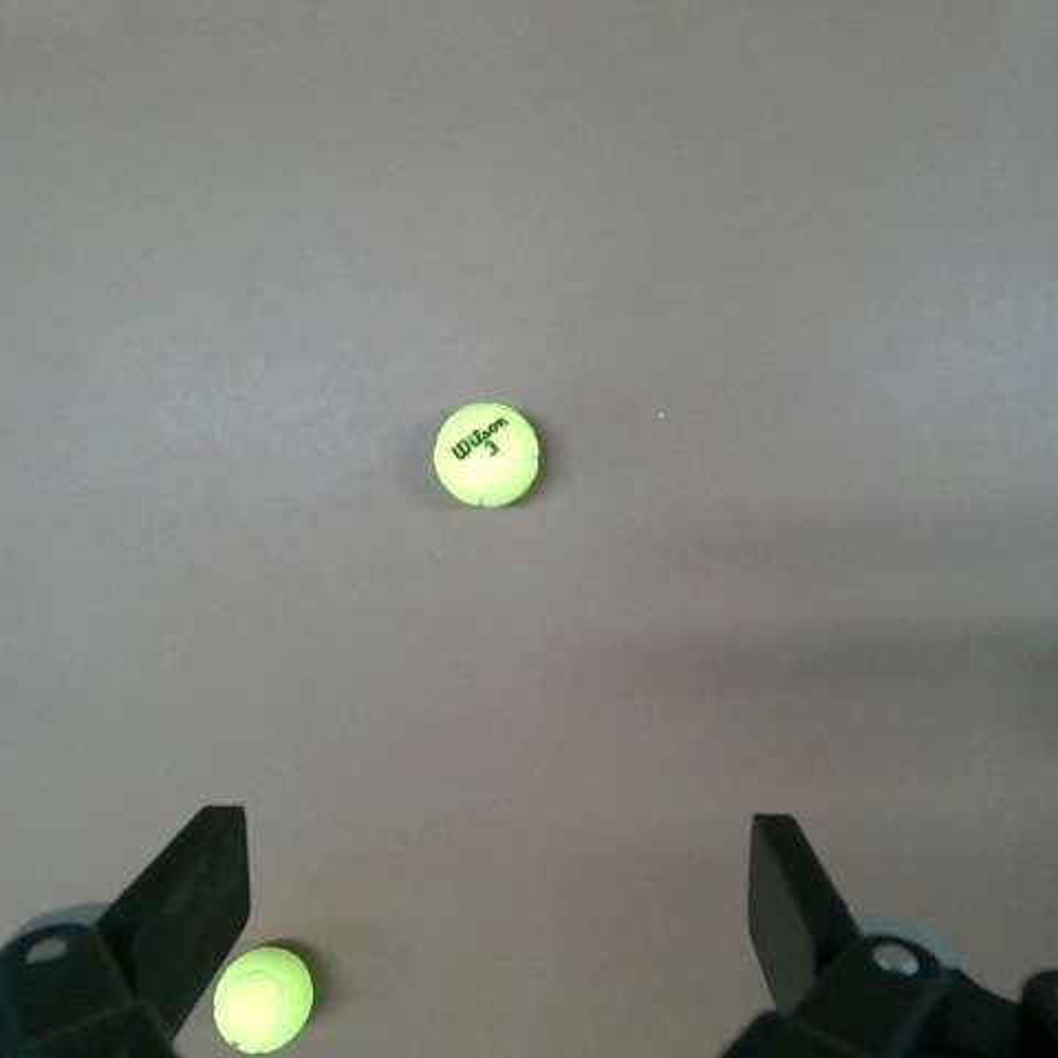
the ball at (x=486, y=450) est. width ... 6.6 cm
